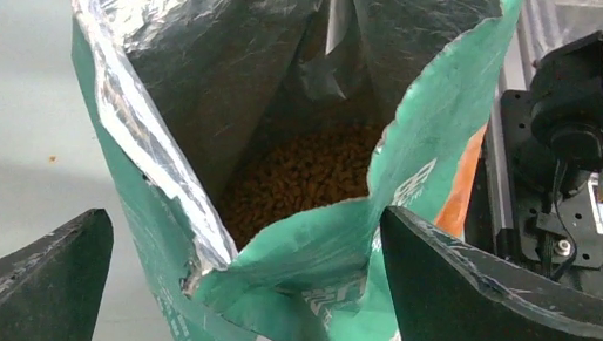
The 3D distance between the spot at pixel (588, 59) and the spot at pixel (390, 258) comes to 35.7 centimetres.
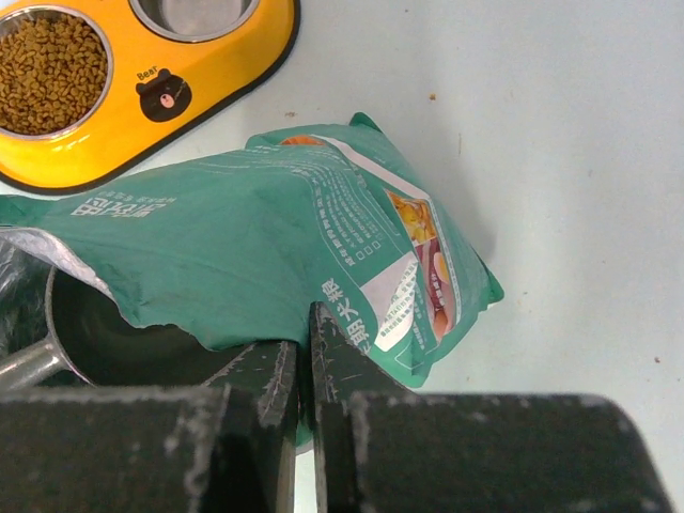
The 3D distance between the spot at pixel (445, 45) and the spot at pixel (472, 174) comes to 14.8 centimetres.
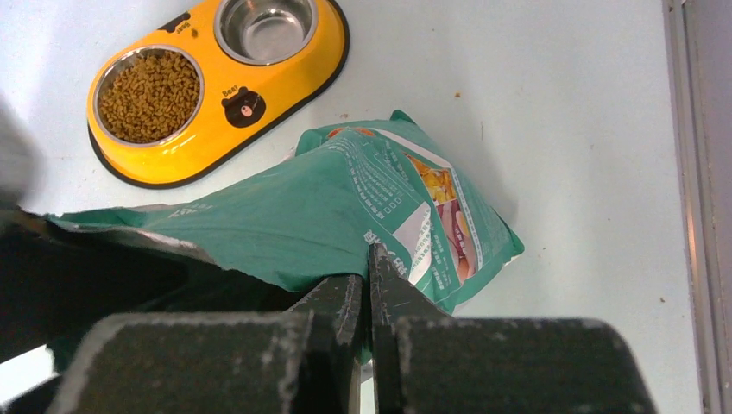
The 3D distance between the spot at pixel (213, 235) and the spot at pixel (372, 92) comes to 41.2 centimetres.
